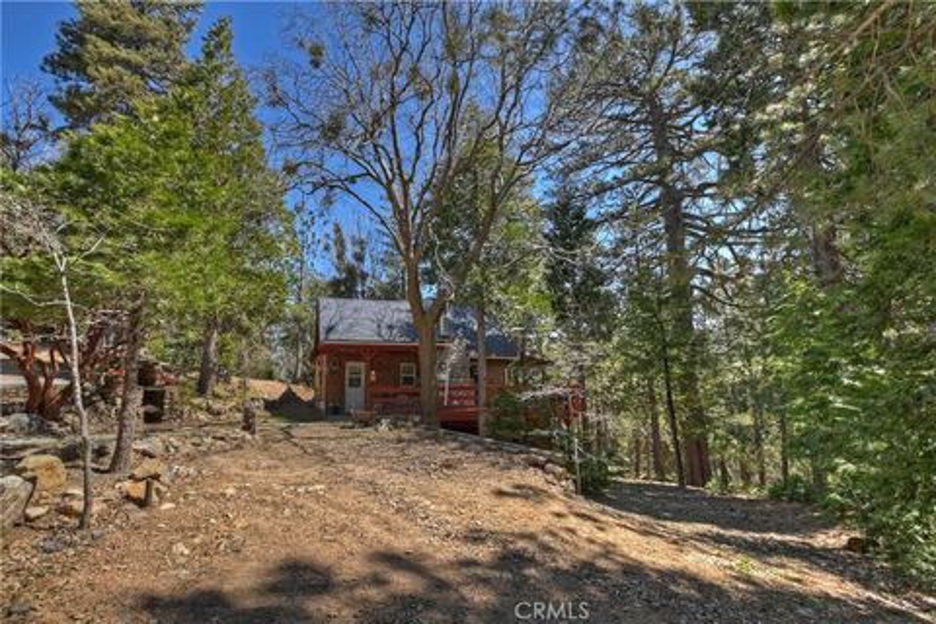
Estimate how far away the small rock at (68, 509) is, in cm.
585.7
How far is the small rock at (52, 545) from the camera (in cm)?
526.2
